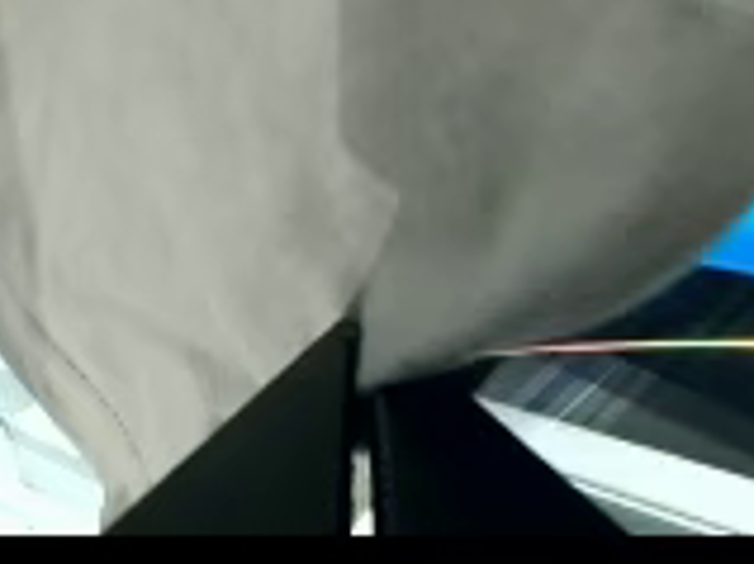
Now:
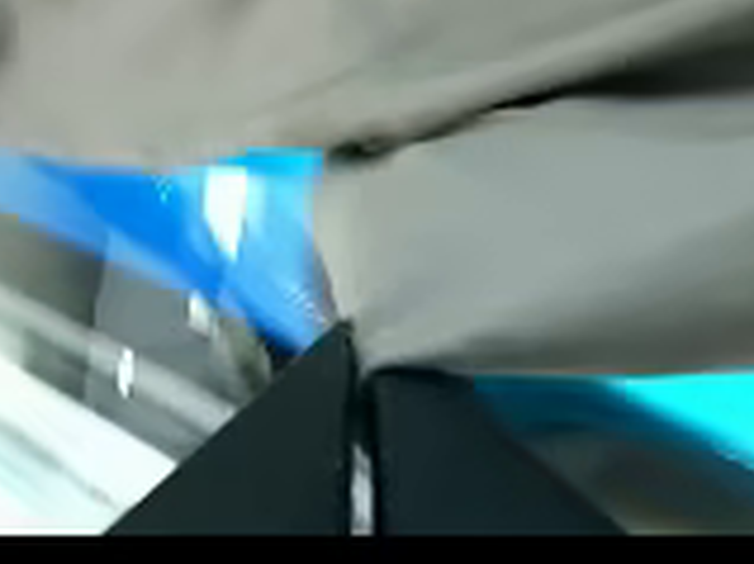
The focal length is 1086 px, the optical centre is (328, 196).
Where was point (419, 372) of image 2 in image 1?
on the gripper
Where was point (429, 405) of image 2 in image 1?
on the gripper
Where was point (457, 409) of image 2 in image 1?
on the gripper
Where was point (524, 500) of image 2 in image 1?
on the gripper
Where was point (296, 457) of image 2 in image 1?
on the gripper
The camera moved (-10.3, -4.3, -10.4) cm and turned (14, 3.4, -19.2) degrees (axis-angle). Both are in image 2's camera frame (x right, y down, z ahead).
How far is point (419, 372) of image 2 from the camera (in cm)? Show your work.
Match in image 1: it moves with the camera, so can't triangulate
Estimated depth ≈ 14.2 cm
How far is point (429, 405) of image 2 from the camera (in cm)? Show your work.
Match in image 1: it moves with the camera, so can't triangulate
Estimated depth ≈ 13.2 cm
